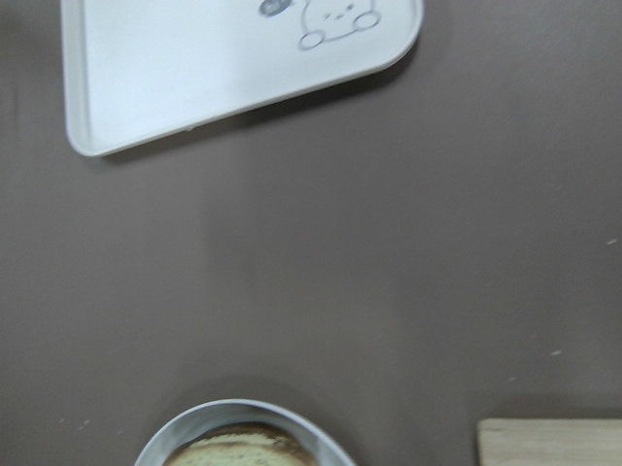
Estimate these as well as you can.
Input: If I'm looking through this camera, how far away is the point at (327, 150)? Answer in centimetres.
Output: Roughly 32.1 centimetres.
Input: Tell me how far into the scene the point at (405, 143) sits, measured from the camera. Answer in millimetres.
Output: Somewhere near 300 millimetres.
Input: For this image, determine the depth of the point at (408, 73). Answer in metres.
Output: The camera is 0.303 metres from the point at (408, 73).
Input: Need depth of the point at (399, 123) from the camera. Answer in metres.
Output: Its depth is about 0.303 metres.
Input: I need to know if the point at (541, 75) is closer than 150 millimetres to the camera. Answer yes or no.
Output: No.
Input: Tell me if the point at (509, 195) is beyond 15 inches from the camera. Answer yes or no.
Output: No.
